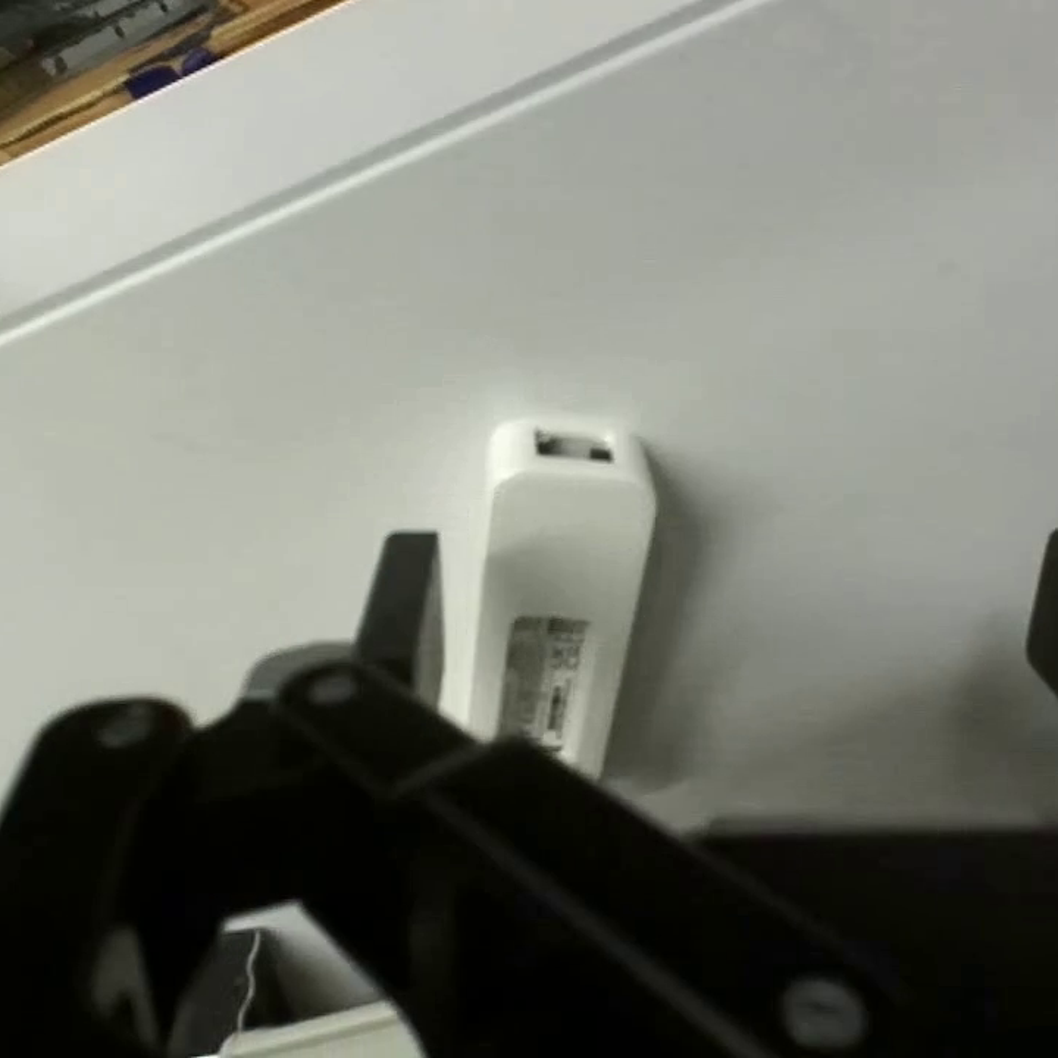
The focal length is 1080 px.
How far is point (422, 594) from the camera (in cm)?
13.7
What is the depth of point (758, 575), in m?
0.199
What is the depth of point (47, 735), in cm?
10.5
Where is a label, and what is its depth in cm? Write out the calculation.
Position in the image: (544, 681)
Opposite edges: (504, 680), (582, 685)
Size in pixels = sqrt((582 - 504)^2 + (685 - 680)^2) = 78 px
Actual size: about 1.4 cm
Depth = focal length * actual size / size in pixels = 1080 * 1.4 / 78 = 19.4 cm
